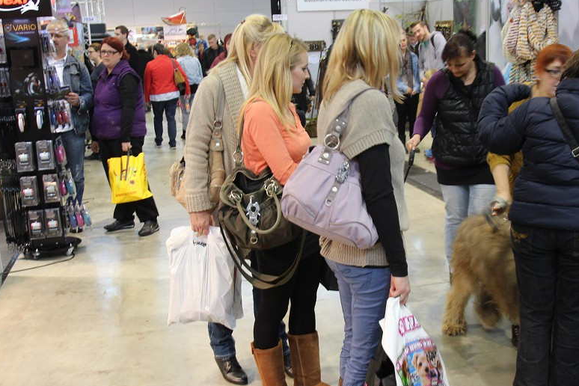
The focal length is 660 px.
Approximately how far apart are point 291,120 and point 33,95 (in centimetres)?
302

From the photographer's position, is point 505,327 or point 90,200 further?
point 90,200

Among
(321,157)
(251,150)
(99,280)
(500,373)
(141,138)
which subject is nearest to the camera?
(321,157)

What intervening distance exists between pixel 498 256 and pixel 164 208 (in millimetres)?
4205

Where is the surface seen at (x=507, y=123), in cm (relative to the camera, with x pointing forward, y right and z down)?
(244, 81, -26)

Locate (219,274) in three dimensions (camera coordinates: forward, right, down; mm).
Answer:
(2734, -286, 333)

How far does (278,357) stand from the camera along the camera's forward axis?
2.68m

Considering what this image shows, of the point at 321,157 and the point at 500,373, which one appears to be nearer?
the point at 321,157

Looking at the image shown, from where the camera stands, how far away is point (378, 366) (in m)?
1.96

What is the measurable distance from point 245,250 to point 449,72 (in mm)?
1509

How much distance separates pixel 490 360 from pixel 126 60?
12.9 ft

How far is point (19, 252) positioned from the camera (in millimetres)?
5287

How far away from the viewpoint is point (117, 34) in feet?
30.2

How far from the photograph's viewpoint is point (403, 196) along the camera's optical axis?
2090mm

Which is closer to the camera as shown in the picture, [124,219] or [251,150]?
[251,150]

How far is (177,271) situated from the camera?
9.13 ft

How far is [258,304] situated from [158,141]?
7.79m

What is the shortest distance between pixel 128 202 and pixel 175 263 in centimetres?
303

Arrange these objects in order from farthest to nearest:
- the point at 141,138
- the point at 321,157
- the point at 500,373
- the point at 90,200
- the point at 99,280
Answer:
the point at 90,200, the point at 141,138, the point at 99,280, the point at 500,373, the point at 321,157

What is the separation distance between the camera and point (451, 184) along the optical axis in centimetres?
346

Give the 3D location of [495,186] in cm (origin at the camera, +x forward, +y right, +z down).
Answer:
(319, 101, -3)

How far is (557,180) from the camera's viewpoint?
91.1 inches

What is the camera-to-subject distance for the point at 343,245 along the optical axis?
2.05 m
